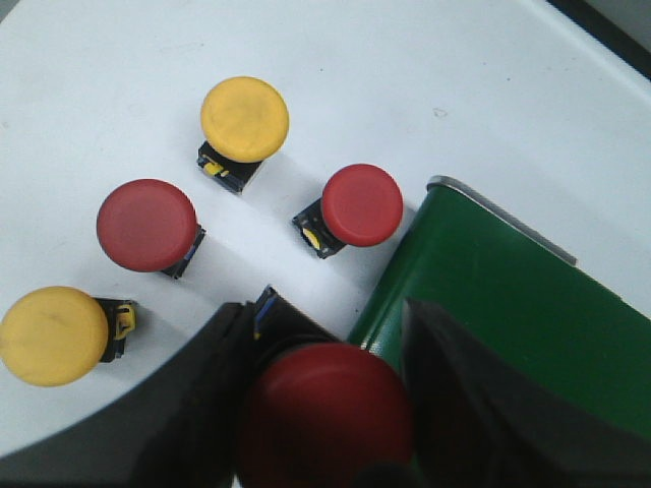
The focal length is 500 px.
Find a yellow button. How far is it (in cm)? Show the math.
Position in the image: (245, 116)
Endpoints: (201, 119), (288, 119)
Apparent size = 288 - 201 = 87 px
Physical size ≈ 3.7 cm
Distance = focal length · physical size / apparent size = 500 · 3.7 / 87 = 21.3 cm
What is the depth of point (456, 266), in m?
0.234
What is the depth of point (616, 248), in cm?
33.9
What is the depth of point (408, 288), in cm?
22.9
